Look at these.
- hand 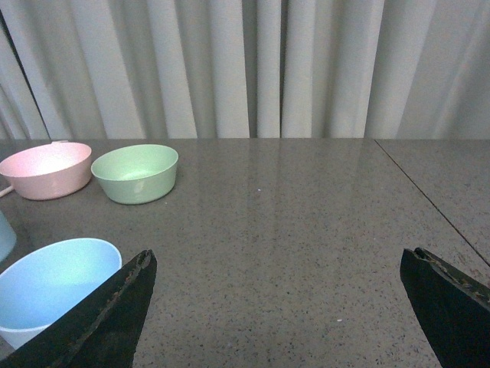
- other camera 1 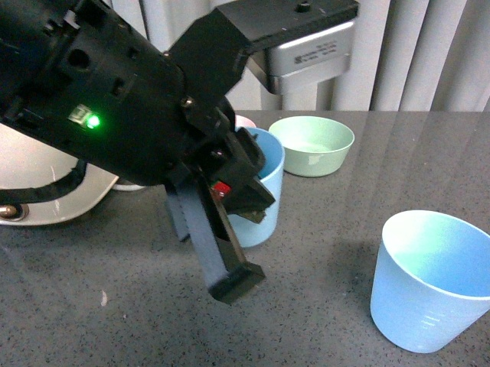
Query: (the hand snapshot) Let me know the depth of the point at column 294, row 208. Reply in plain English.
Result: The distance between the lens and the point at column 294, row 208 is 40.7 centimetres.
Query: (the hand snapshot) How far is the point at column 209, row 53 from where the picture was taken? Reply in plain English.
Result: The point at column 209, row 53 has a depth from the camera of 57.3 centimetres.
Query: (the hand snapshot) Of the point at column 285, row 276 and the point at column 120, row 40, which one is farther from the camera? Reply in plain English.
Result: Of the pair the point at column 120, row 40 and the point at column 285, row 276, the one farther out is the point at column 120, row 40.
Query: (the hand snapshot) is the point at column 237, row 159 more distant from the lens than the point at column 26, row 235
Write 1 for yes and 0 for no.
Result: 1
